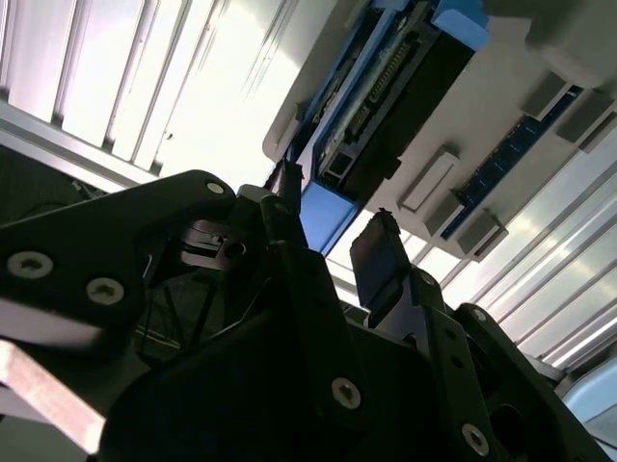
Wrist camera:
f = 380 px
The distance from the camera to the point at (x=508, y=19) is sixteen centimetres.
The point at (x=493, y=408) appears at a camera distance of nine centimetres.
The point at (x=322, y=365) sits seven centimetres from the camera.
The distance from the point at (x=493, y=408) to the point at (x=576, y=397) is forty-one centimetres.
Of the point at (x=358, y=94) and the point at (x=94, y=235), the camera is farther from the point at (x=358, y=94).
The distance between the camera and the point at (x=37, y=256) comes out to six centimetres.
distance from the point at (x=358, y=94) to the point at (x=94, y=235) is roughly eleven centimetres
